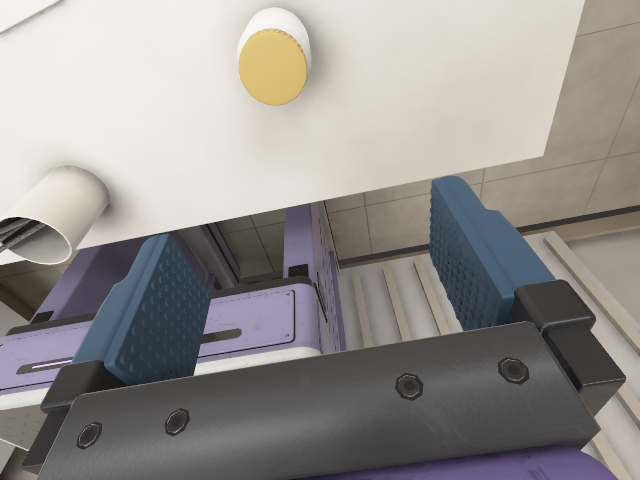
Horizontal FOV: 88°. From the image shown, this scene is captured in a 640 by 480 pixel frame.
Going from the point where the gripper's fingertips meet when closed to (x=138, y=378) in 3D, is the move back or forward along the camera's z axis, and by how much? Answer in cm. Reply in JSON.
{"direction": "back", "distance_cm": 3.9}

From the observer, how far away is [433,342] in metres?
0.064

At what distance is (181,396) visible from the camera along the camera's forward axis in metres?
0.066

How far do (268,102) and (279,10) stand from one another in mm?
99

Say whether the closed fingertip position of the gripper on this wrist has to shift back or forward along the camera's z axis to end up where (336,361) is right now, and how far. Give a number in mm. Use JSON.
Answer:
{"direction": "back", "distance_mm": 66}

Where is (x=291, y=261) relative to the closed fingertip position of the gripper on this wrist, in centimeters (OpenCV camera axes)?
(-4.9, 3.8, 49.4)

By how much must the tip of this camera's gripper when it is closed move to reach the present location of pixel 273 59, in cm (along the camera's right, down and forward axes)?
(-3.5, -15.6, 15.4)

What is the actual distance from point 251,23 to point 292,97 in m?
0.073

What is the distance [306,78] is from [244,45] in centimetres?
5.8

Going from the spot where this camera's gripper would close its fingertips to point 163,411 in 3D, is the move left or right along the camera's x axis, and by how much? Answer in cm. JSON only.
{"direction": "left", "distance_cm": 2.5}

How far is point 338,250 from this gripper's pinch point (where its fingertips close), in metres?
1.499

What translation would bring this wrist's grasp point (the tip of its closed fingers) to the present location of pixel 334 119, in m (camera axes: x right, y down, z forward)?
(0.023, -0.155, 0.293)

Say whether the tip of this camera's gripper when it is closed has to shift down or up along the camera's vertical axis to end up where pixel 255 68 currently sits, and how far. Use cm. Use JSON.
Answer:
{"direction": "up", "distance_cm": 15.0}

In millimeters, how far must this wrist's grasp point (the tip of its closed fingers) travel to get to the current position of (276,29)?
237

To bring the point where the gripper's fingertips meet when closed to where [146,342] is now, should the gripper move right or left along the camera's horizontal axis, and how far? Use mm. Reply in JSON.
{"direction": "left", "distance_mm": 46}

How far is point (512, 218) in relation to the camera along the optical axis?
1.556 m

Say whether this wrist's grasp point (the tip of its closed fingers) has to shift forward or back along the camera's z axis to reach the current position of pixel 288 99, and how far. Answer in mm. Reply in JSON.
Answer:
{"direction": "forward", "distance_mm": 176}

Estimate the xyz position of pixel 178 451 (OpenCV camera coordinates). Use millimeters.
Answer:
(-25, 37, 58)

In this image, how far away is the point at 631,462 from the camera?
2.847 ft

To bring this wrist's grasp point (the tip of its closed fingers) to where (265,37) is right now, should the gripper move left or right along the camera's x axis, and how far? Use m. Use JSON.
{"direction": "left", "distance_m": 0.040}
